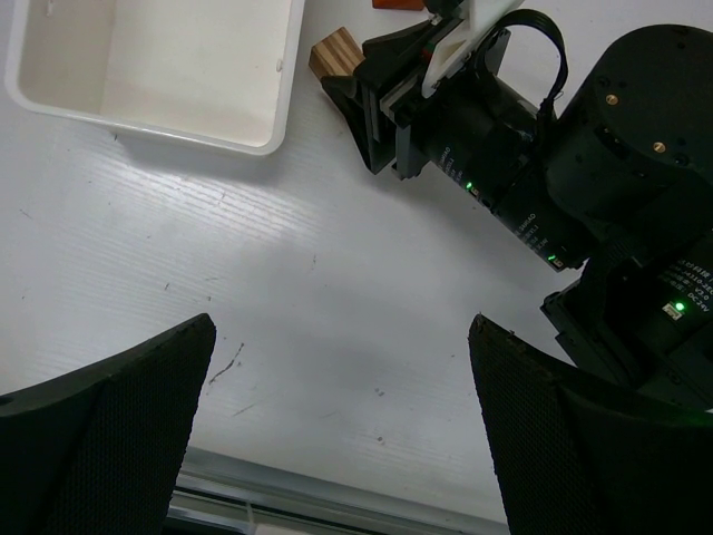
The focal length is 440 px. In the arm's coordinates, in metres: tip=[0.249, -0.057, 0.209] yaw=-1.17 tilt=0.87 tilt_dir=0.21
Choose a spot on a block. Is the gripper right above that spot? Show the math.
Block: pixel (338, 55)
Spot straight below the gripper: (295, 285)
Offset right in the picture ≈ 0.027 m
Offset up in the picture ≈ 0.166 m
Picture right, in the arm's axes = (cos(yaw), sin(yaw)) = (cos(-1.17), sin(-1.17)) = (0.390, -0.921)
Picture up, in the arm's axes = (-sin(yaw), cos(yaw)) = (0.921, 0.390)
Move = offset right × picture right + offset up × picture up = 0.027 × (0.390, -0.921) + 0.166 × (0.921, 0.390) = (0.163, 0.040) m
Target = tip + move = (0.249, -0.057) + (0.163, 0.040) = (0.412, -0.017) m
Length of the move = √(0.163² + 0.040²) = 0.168 m
Lined up (within 0.02 m)? 0.168 ≥ 0.02, so no
